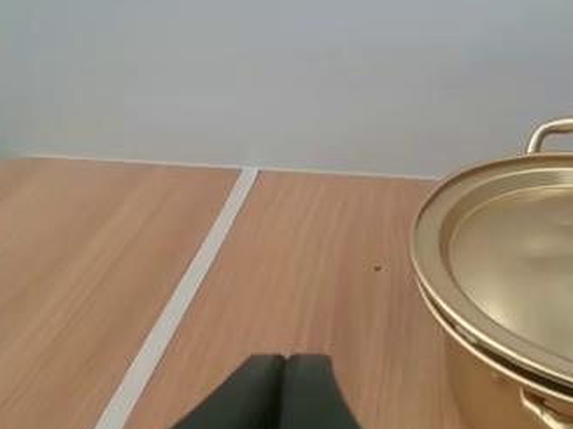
Give the range difference of the spot at (405, 27) relative to the spot at (458, 312). Give it in meters. Reply in plain English.
Compared with the spot at (458, 312), the spot at (405, 27) is farther from the lens by 0.199m.
What depth does the camera see the spot at (323, 62) at, in meters? Reply in plain English.
The spot at (323, 62) has a depth from the camera of 0.464m.
What's the camera's distance to the spot at (53, 46), in meters? Reply in plain English.
The range from the camera to the spot at (53, 46) is 0.503m.
